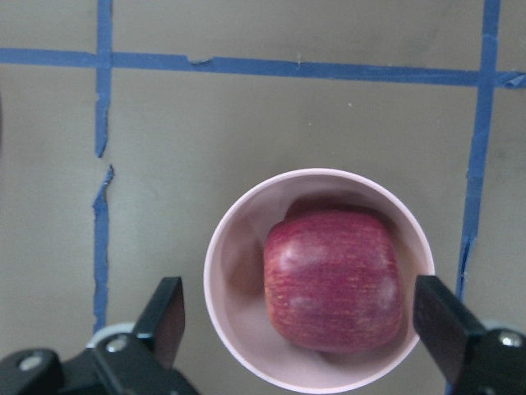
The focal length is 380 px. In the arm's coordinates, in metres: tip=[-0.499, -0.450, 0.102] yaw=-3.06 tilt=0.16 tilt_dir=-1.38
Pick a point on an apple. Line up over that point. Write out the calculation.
Apple: at (334, 298)
Where the gripper would land: (295, 272)
Error right in the picture ~ 0.018 m
Error up in the picture ~ -0.013 m
Picture right, in the arm's axes = (cos(yaw), sin(yaw)) = (cos(-3.06), sin(-3.06)) = (-0.997, -0.082)
Picture up, in the arm's axes = (-sin(yaw), cos(yaw)) = (0.082, -0.997)
Move = error right * picture right + error up * picture up = 0.018 * (-0.997, -0.082) + (-0.013) * (0.082, -0.997) = (-0.019, 0.011) m
Goal = tip + move = (-0.499, -0.450) + (-0.019, 0.011) = (-0.518, -0.439) m
Distance to move = sqrt((-0.019)**2 + 0.011**2) = 0.022 m
Already lined up (within 0.02 m)? 0.022 >= 0.02, so no
